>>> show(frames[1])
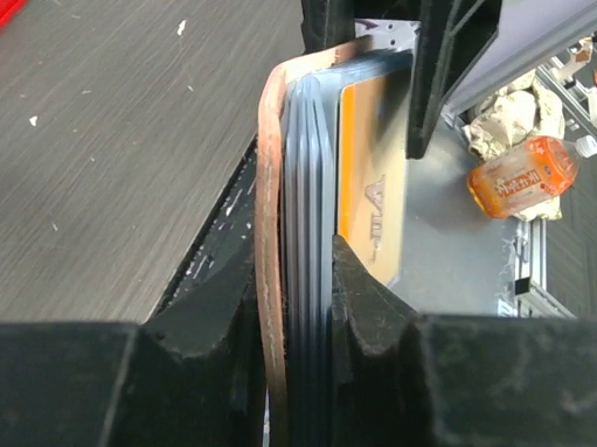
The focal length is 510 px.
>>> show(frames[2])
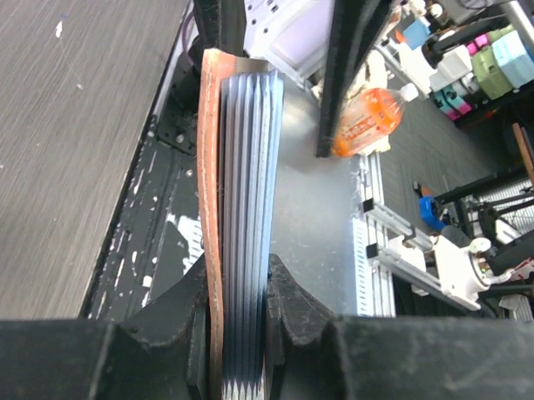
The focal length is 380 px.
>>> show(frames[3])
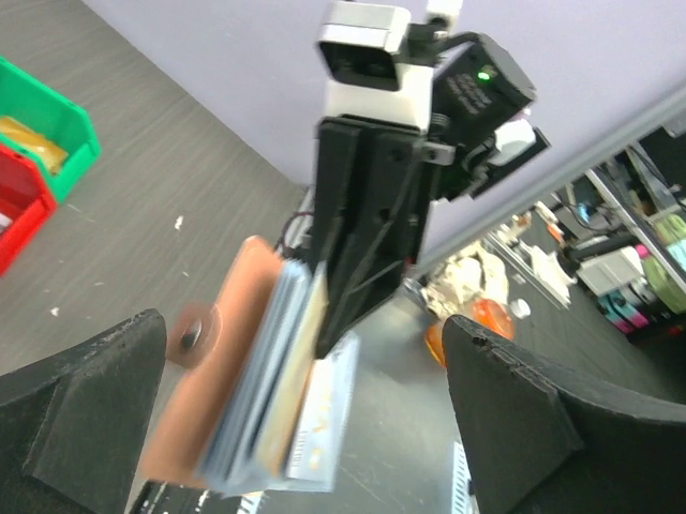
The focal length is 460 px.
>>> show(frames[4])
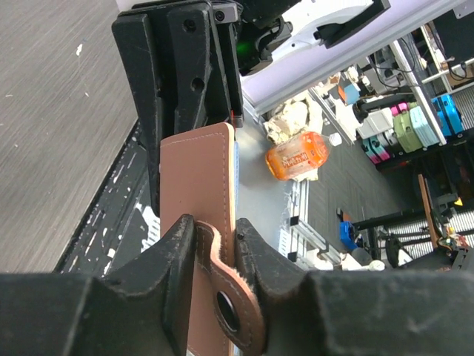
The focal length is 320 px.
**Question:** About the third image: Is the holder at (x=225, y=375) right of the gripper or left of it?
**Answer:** The answer is left.

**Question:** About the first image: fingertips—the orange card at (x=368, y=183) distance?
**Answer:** Estimated at 3.2cm.

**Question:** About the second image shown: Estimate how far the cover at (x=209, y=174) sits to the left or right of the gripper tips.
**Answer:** Looks like 0.6cm to the left.

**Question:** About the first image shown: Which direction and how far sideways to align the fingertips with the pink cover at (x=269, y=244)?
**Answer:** 0.4cm to the left, roughly.

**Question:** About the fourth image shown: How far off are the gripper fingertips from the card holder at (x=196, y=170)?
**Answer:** 2.4cm away.

